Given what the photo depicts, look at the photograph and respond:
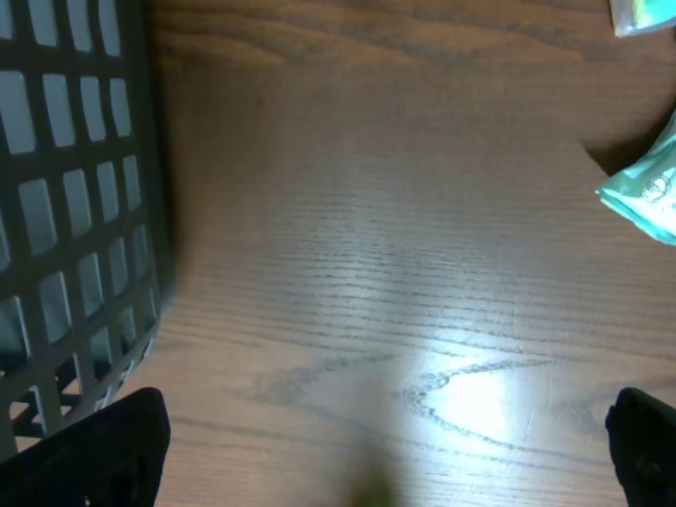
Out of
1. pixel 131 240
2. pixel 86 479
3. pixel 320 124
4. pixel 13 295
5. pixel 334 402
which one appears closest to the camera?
pixel 86 479

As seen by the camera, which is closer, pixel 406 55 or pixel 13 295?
pixel 13 295

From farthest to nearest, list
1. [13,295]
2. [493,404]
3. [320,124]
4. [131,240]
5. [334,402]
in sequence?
[334,402]
[493,404]
[320,124]
[131,240]
[13,295]

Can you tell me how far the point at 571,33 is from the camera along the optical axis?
0.736ft

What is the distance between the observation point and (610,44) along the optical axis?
0.222m

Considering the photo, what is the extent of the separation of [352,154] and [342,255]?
63 mm

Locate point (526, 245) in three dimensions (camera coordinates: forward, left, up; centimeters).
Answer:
(26.4, -11.3, 0.5)

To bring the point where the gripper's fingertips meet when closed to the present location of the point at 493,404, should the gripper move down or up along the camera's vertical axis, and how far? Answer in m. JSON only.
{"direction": "down", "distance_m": 0.069}

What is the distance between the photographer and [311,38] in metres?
0.251

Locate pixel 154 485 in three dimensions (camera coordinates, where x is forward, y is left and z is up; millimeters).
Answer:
(97, 37, -47)

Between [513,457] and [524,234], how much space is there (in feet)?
0.539

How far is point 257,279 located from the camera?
1.000 ft

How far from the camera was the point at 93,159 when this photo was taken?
206 millimetres

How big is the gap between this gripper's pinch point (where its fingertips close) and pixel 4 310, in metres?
0.140

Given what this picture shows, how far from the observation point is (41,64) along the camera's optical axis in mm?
172

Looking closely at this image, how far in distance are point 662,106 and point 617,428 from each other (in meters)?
0.216

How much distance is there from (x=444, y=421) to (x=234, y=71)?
0.859 ft

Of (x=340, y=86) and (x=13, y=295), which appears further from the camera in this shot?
(x=340, y=86)

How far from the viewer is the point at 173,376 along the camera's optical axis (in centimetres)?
34.3

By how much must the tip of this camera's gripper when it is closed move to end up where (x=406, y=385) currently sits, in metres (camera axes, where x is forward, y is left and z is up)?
(0.214, -0.038, -0.056)

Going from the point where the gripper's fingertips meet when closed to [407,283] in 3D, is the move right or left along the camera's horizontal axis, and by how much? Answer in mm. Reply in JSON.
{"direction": "right", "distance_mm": 36}

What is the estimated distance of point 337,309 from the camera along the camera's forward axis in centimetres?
30.1

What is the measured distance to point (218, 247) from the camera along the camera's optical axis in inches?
11.91

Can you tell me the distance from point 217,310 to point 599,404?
264 millimetres

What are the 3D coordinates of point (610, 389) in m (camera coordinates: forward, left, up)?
(0.282, -0.179, -0.089)

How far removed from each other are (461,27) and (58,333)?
234mm

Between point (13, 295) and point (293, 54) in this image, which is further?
point (293, 54)
